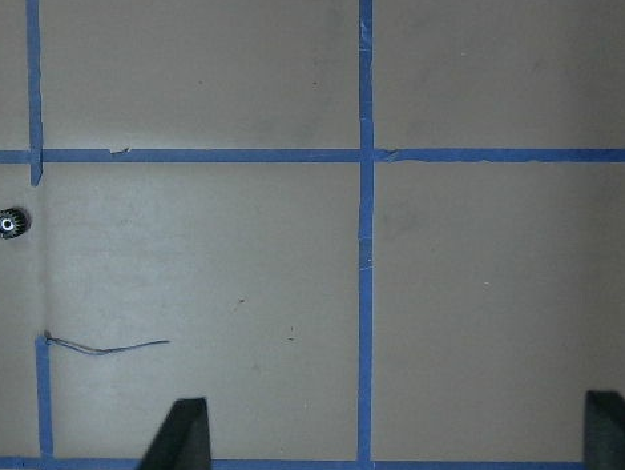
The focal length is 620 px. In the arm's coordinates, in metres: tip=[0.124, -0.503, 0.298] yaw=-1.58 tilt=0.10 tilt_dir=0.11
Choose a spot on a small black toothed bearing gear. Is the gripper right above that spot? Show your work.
Small black toothed bearing gear: pixel (12, 223)
Where the gripper would land: (369, 257)
Gap right in the image ≈ -0.264 m
Gap up in the image ≈ 0.033 m
Image right, in the arm's axes = (cos(yaw), sin(yaw)) = (cos(-1.58), sin(-1.58)) = (-0.009, -1.000)
Image up, in the arm's axes = (-sin(yaw), cos(yaw)) = (1.000, -0.009)
Move = gap right × image right + gap up × image up = -0.264 × (-0.009, -1.000) + 0.033 × (1.000, -0.009) = (0.035, 0.264) m
New position = tip + move = (0.124, -0.503) + (0.035, 0.264) = (0.159, -0.239) m
Length of the move = √(0.035² + 0.264²) = 0.266 m
Lined up (within 0.02 m)? 0.266 ≥ 0.02, so no
